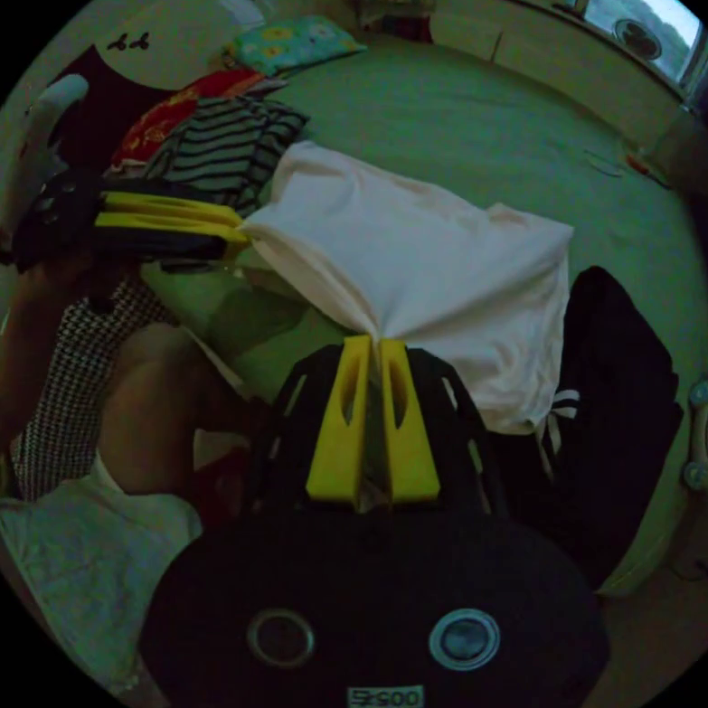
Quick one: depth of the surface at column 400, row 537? 4.6 centimetres
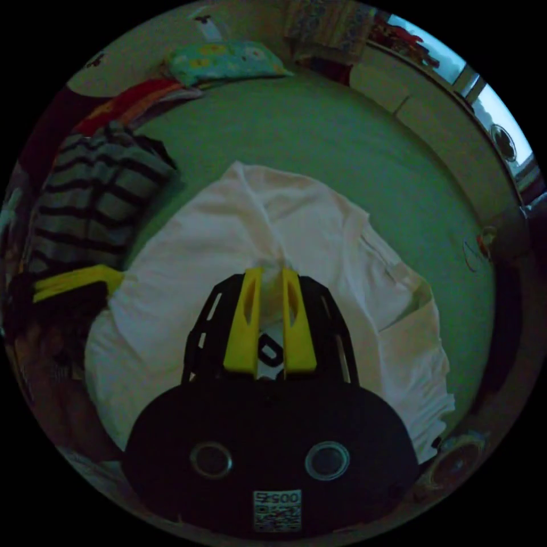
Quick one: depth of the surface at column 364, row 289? 21.6 centimetres
